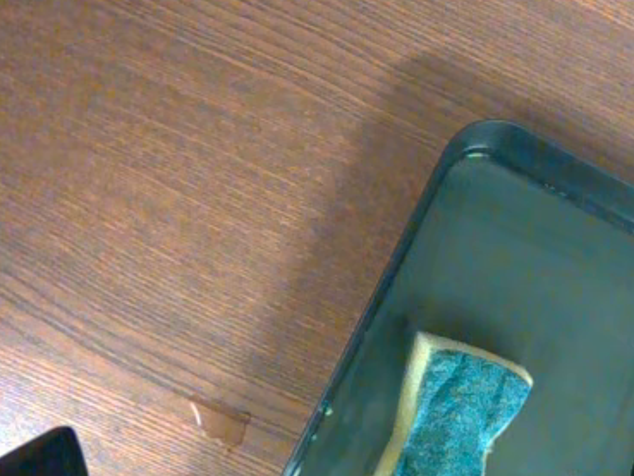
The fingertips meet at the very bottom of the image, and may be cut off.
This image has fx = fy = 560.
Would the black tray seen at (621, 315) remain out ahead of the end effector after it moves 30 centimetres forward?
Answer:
no
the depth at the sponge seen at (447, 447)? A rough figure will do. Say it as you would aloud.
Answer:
twenty-five centimetres
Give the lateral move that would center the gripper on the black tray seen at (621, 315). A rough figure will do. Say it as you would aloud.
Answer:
thirteen centimetres right
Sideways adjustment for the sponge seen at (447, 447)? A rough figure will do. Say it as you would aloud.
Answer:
four centimetres right
